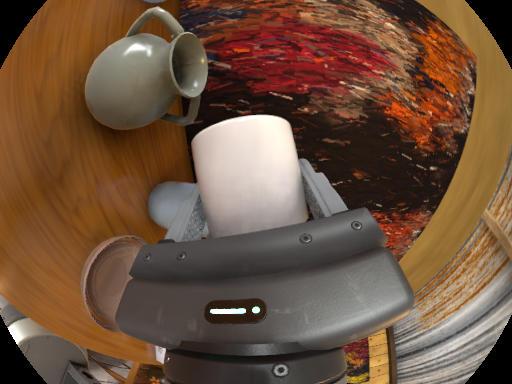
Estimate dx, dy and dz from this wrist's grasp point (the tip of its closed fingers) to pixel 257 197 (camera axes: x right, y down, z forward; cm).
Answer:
(0.5, 1.5, -5.5)

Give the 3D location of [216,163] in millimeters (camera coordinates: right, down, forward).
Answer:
(-24, -17, 99)

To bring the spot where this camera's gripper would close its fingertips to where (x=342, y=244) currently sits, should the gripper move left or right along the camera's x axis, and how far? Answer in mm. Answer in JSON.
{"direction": "right", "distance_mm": 34}

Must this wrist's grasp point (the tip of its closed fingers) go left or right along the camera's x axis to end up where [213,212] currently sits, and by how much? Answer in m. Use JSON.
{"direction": "left", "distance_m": 0.024}

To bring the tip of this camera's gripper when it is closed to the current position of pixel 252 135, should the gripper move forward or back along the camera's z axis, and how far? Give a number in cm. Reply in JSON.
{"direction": "back", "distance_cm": 5.6}

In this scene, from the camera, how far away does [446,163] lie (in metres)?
0.349

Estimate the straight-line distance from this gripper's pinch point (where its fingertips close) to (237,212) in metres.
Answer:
0.058

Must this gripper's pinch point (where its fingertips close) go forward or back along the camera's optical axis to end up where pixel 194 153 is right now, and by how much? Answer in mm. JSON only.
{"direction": "back", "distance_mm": 39}

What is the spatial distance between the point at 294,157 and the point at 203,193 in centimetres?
6.7

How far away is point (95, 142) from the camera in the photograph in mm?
161

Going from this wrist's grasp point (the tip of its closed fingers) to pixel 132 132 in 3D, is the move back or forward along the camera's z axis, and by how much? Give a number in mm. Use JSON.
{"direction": "forward", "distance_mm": 80}

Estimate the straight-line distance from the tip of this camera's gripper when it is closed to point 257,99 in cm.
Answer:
27.3

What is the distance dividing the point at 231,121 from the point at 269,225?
0.066 metres

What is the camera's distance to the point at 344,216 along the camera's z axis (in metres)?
0.062

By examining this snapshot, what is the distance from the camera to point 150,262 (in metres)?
0.062

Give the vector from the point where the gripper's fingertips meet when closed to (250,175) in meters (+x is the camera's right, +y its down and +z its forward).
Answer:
(0.001, 0.002, -0.056)

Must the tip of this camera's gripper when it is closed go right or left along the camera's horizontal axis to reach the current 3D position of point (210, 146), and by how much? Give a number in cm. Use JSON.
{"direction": "left", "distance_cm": 2.4}

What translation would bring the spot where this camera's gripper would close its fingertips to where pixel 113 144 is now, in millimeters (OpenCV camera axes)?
(-221, -63, 44)

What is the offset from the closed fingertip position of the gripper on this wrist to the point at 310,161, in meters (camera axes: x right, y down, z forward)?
(0.144, -0.067, 0.268)

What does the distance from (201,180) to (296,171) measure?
64 millimetres
